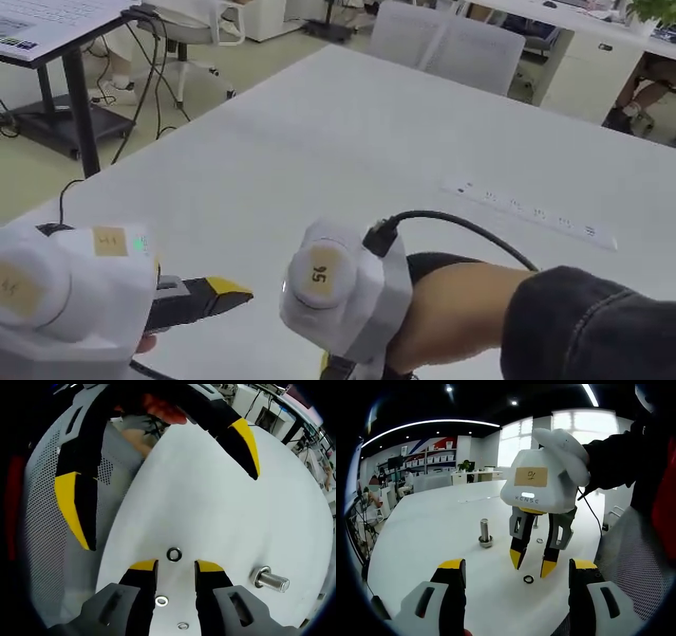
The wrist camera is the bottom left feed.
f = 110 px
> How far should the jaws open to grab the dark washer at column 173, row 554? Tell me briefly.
I'd say 0.8 inches.
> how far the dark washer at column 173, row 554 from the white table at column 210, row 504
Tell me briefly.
The distance is about 3.3 inches.
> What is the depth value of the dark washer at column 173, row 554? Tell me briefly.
Its depth is about 5.4 inches.
